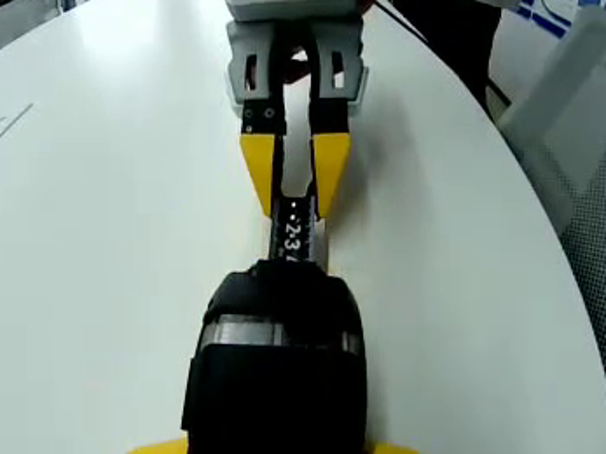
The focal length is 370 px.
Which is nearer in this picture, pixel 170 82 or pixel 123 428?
pixel 123 428

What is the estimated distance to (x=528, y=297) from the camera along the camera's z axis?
19.8cm

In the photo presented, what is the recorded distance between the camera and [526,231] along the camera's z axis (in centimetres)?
23.9

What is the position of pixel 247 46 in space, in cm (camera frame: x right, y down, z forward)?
(-3.3, -11.4, 20.9)

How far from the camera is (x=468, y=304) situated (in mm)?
192

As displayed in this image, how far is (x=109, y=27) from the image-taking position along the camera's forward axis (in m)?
0.684

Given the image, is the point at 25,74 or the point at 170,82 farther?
the point at 25,74

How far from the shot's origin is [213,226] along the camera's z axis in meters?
0.225

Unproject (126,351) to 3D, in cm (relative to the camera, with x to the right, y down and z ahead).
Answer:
(-8.8, 6.0, 16.2)

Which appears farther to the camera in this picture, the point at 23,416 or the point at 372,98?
the point at 372,98

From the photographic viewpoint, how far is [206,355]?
3.13 inches

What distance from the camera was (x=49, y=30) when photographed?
2.660 feet

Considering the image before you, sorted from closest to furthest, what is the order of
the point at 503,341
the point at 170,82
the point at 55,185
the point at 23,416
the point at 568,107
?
the point at 23,416, the point at 503,341, the point at 55,185, the point at 568,107, the point at 170,82

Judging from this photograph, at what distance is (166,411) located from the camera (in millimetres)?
143

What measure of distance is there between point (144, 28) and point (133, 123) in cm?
44.6

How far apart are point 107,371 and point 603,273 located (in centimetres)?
39.7

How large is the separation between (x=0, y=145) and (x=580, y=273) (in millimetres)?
638

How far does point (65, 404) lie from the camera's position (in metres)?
0.138

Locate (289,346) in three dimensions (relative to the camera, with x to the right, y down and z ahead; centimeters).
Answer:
(-0.3, 2.7, 8.0)

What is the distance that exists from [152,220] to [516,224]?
10.11 inches

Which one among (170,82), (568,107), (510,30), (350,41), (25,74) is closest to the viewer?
(350,41)

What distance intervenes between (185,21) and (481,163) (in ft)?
2.028

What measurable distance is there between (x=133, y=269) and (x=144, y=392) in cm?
7.6
